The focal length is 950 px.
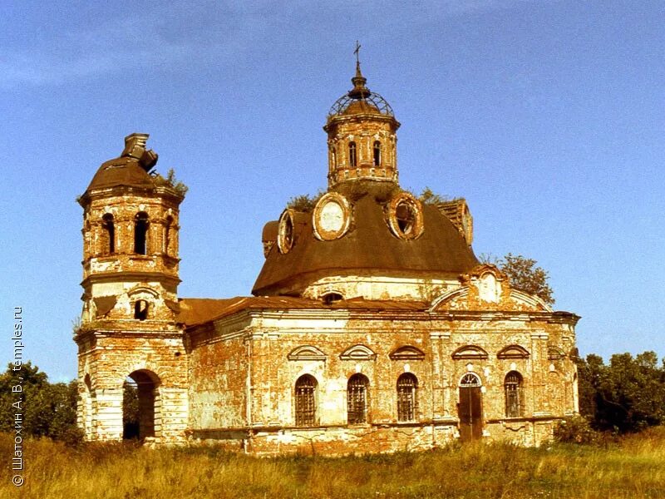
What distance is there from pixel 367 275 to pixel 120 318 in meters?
8.27

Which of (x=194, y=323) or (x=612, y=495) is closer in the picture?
(x=612, y=495)

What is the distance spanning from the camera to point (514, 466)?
73.5 ft

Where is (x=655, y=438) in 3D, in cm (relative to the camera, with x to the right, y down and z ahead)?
(1014, 593, 2991)

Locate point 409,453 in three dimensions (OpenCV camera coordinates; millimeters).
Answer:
(2228, 5913, 27609)

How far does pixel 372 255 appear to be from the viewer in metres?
31.4

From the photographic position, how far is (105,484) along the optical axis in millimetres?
18375

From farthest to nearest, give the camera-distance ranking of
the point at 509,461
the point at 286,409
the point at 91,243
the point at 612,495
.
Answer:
the point at 91,243 > the point at 286,409 > the point at 509,461 > the point at 612,495

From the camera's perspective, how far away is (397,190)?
33.8m

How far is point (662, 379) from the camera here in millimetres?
38875

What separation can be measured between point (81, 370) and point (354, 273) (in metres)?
10.1

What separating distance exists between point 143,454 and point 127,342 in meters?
7.41

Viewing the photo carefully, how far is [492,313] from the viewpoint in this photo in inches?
1177

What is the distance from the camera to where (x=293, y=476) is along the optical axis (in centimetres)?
2161

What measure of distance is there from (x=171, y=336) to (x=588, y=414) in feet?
51.9

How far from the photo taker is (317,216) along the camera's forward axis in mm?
32562

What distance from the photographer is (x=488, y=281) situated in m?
30.2

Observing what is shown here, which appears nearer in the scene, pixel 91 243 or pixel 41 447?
pixel 41 447

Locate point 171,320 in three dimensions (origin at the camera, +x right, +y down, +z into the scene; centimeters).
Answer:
(-541, 239, 3203)

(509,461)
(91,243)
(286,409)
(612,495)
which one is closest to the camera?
(612,495)

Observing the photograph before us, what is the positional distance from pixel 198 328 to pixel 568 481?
14.6m

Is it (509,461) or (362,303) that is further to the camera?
(362,303)

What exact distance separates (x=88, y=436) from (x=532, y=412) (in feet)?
47.2
